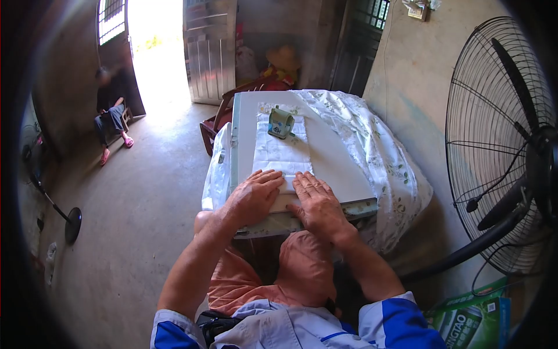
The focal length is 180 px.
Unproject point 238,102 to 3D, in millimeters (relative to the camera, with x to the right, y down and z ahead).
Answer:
(-219, -306, 663)

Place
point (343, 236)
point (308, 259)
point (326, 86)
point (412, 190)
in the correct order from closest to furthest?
point (343, 236) → point (412, 190) → point (308, 259) → point (326, 86)

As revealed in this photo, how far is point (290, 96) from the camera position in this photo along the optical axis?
0.717 meters

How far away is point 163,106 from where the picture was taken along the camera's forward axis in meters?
1.607

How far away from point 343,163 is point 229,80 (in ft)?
4.878

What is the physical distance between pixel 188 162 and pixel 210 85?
873mm

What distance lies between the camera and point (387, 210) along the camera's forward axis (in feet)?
1.377

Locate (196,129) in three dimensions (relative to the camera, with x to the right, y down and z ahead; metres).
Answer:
(-0.886, -0.445, 1.456)

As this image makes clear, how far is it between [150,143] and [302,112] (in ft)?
4.756

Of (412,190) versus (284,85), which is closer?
(412,190)

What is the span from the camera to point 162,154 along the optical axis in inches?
47.07

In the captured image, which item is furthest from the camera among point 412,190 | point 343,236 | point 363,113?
point 363,113

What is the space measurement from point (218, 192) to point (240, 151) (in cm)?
13.9

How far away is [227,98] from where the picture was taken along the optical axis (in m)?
0.778

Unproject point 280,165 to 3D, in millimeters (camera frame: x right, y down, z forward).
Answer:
(-28, -30, 460)

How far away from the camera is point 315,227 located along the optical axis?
1.106 ft

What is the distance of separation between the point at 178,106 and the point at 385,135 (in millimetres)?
2089

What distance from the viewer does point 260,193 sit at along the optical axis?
341 millimetres

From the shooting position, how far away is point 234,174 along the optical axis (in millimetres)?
432

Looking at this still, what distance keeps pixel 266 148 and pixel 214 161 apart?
0.717 ft

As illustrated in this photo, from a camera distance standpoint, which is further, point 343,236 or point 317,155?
point 317,155

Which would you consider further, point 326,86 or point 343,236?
point 326,86

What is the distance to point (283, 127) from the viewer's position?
1.636ft
